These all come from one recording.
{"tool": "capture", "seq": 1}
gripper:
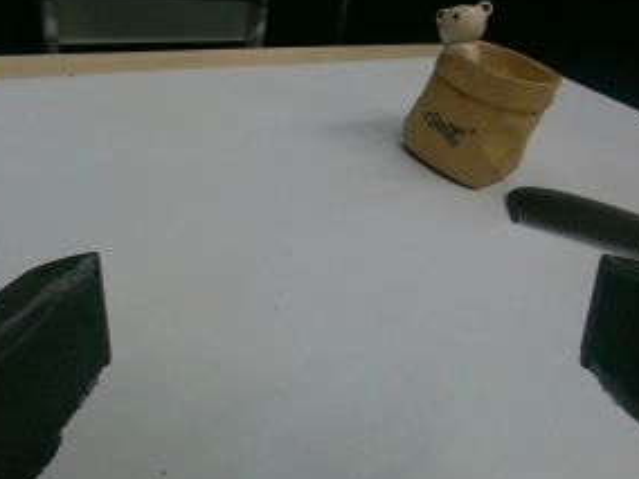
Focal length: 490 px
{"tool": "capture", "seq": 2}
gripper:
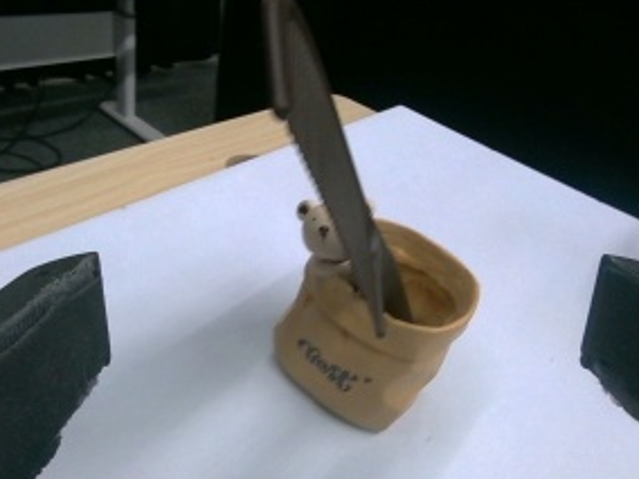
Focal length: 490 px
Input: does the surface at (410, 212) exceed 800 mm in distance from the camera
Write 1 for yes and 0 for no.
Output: 0
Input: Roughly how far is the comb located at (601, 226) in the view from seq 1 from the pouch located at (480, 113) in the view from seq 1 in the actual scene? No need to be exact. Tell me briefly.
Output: That's roughly 114 mm.
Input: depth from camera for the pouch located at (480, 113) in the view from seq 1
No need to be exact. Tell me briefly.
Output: It's roughly 308 mm from the lens.
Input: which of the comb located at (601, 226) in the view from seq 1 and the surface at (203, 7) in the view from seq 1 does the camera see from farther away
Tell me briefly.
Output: Looks like the surface at (203, 7) in the view from seq 1.
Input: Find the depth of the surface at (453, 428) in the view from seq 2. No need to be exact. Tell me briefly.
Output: I'd say 256 mm.
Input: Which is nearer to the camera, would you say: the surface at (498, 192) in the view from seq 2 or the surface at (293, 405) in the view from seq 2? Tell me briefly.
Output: That would be the surface at (293, 405) in the view from seq 2.
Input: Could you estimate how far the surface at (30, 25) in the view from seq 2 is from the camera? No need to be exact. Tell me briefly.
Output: The surface at (30, 25) in the view from seq 2 sits about 1399 mm away.
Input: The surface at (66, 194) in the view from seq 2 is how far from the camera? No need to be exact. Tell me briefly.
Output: 366 mm, roughly.
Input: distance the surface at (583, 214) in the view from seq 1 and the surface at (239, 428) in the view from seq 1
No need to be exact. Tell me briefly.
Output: Best guess: 281 mm.
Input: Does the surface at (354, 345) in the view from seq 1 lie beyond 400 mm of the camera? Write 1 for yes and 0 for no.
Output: 0
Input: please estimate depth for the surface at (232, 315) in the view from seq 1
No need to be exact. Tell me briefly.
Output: 203 mm.
